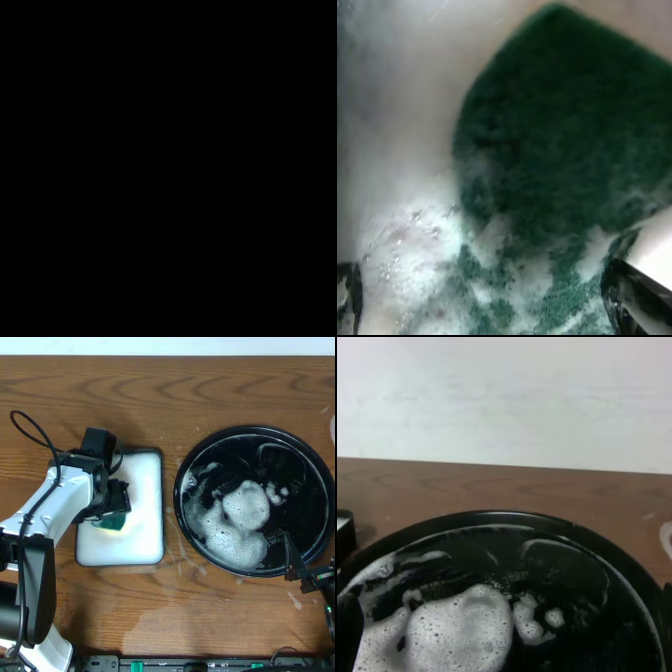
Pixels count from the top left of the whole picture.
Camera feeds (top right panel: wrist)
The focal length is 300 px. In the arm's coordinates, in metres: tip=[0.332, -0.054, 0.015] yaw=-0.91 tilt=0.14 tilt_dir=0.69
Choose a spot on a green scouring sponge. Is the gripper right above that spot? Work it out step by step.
Green scouring sponge: at (592, 139)
Spot straight below the gripper: (481, 270)
Offset right in the picture: about 0.031 m
Offset up in the picture: about 0.043 m
Picture right, in the arm's axes = (cos(yaw), sin(yaw)) = (cos(-0.91), sin(-0.91)) = (0.614, -0.790)
Picture up, in the arm's axes = (-sin(yaw), cos(yaw)) = (0.790, 0.614)
Move = offset right * picture right + offset up * picture up = 0.031 * (0.614, -0.790) + 0.043 * (0.790, 0.614) = (0.053, 0.002) m
New position = tip + move = (0.332, -0.054) + (0.053, 0.002) = (0.385, -0.052) m
Distance to move = sqrt(0.053^2 + 0.002^2) = 0.053 m
Lined up (within 0.02 m)? 0.053 >= 0.02, so no
